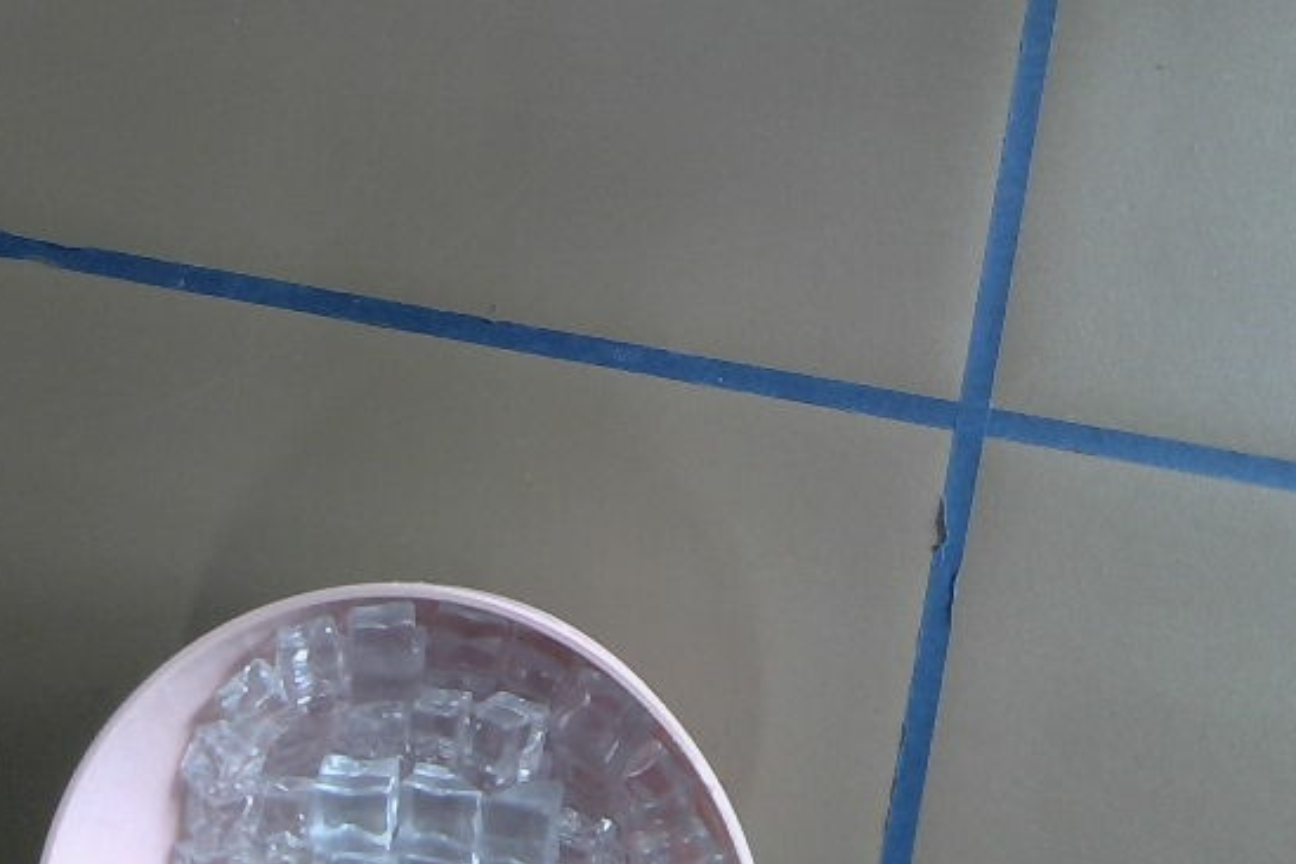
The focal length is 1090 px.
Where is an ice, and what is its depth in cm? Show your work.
Location: (520, 820)
Endpoints: (482, 825), (558, 825)
Size in pixels = 558 - 482 = 76 px
True size: about 2.3 cm
Depth = focal length * true size / size in pixels = 1090 * 2.3 / 76 = 33.0 cm
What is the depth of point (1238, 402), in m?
0.374
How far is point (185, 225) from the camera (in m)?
0.408
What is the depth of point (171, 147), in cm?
41.0
